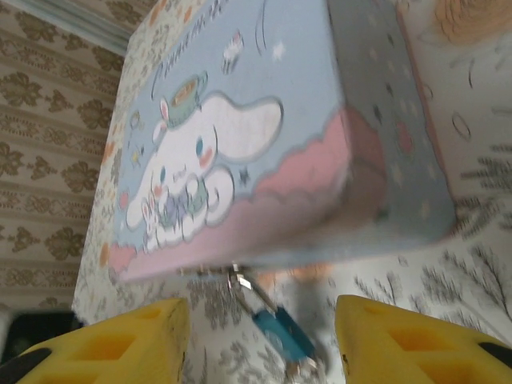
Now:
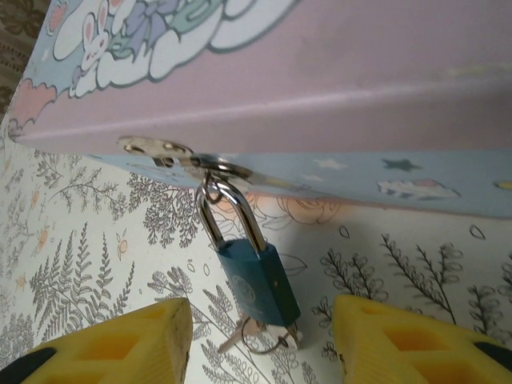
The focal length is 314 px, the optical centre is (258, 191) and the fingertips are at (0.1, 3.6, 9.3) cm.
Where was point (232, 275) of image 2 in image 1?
[264, 332]
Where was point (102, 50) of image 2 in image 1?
[157, 224]
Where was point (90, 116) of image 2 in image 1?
[160, 262]
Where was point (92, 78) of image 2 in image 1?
[154, 240]
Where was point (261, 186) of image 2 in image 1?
[267, 268]
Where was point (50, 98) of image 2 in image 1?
[133, 255]
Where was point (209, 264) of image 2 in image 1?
[255, 332]
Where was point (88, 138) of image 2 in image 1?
[160, 273]
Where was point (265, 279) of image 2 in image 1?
[284, 329]
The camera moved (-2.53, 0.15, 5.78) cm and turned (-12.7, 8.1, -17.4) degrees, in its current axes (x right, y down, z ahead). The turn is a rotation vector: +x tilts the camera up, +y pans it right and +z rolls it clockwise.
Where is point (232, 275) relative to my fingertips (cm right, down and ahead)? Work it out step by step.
In image 1: (264, 332)
Lens distortion: small
With the camera's turn undone = (264, 332) rotated by (12.7, -8.1, 17.4) degrees = (191, 246)
Shift in x = 191 - 232 = -41 px
Pixels from centre = 191 - 258 = -67 px
Depth = (focal length * move right - pixels from centre * move ahead) / shift = (314 * (-2.53) - (-67) * 5.78) / (-41) = (-794.42 - (-387.26)) / (-41) = -407.16 / (-41) = 9.9 cm
Right of the camera = (x - centre x) * depth / focal length = (232 - 258) * 9.9 / 314 = -0.8 cm
Down from the camera = (y - centre y) * depth / focal length = (275 - 191) * 9.9 / 314 = 2.6 cm
Offset = (right, down, depth) - fingertips = (-0.8, 2.6, 9.9) - (0.1, 3.6, 9.3) = (-0.9, -1.0, 0.6) cm
Between the fingers? maybe
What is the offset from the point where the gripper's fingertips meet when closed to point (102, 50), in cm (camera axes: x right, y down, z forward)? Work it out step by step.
In image 1: (157, 224)
Lens distortion: small
With the camera's turn undone = (157, 224) rotated by (12.7, -8.1, 17.4) degrees = (109, 114)
Shift in y = 114 - 50 = 64 px
Pixels from centre = 114 - 191 = -77 px
Depth = (focal length * move down - pixels from centre * move ahead) / shift = (314 * 0.15 - (-77) * 5.78) / 64 = (47.1 - (-445.06)) / 64 = 492.16 / 64 = 7.7 cm
Right of the camera = (x - centre x) * depth / focal length = (102 - 258) * 7.7 / 314 = -3.8 cm
Down from the camera = (y - centre y) * depth / focal length = (50 - 191) * 7.7 / 314 = -3.5 cm
Offset = (right, down, depth) - fingertips = (-3.8, -3.5, 7.7) - (0.1, 3.6, 9.3) = (-3.9, -7.1, -1.6) cm
Between the fingers? no
